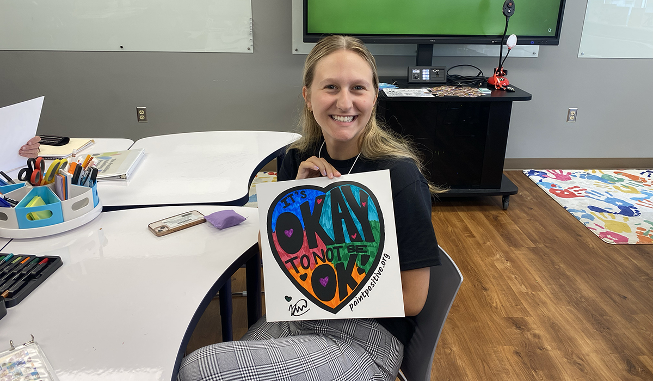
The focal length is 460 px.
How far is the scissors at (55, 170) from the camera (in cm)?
117.5
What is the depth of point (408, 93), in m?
2.75
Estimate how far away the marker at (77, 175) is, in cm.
119.1
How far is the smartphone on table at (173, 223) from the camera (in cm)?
118.9
